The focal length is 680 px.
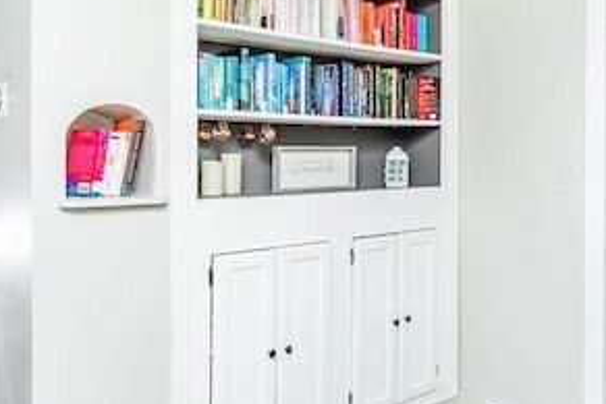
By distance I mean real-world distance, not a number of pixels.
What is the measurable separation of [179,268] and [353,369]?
941mm

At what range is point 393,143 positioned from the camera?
10.8 feet

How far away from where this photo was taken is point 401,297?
301 centimetres

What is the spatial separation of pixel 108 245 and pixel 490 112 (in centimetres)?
179

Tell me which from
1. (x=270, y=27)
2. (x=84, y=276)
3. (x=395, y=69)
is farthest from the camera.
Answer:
(x=395, y=69)

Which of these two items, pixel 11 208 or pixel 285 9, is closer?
pixel 11 208

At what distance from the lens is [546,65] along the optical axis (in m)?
2.81

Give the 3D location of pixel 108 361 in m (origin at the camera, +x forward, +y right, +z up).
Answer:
(2.19, -0.60, -0.50)

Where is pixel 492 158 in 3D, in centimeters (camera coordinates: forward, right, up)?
(305, 88, 20)

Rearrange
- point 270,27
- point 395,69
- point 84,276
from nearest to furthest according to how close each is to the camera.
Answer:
point 84,276 < point 270,27 < point 395,69

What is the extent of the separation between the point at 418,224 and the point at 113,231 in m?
1.43

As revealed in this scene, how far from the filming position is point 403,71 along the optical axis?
128 inches

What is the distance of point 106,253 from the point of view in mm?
2169

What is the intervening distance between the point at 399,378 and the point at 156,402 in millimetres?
1153

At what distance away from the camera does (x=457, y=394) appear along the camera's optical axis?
10.7ft

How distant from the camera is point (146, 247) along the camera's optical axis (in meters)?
2.25

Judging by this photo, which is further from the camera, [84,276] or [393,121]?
[393,121]

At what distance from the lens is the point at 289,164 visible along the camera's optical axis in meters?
2.72

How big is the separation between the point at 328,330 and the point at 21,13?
1584 mm

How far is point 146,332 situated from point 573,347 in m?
1.71

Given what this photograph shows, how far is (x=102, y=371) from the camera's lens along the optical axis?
218cm

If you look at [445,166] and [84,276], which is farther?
[445,166]

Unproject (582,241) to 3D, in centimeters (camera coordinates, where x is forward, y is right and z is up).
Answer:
(271, 115, -16)
